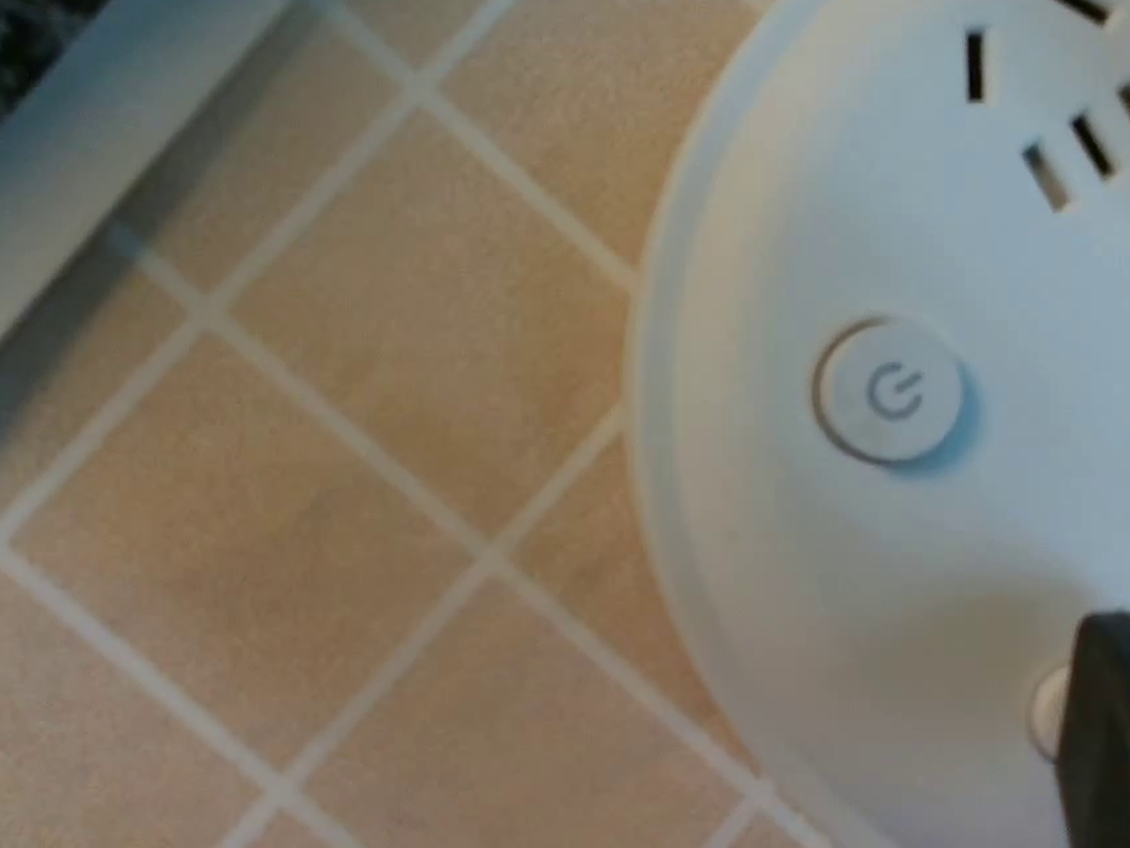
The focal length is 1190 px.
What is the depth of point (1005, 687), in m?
0.131
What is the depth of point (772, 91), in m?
0.132
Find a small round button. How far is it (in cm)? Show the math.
Position in the image: (886, 390)
Opposite edges: (819, 368), (960, 415)
Span in the image = sqrt((960 - 819)**2 + (415 - 368)**2) = 149 px
True span ~ 1.6 cm
Distance from the camera = focal length * true span / span in the image = 1190 * 1.6 / 149 = 12.8 cm
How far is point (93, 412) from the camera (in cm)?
15.1
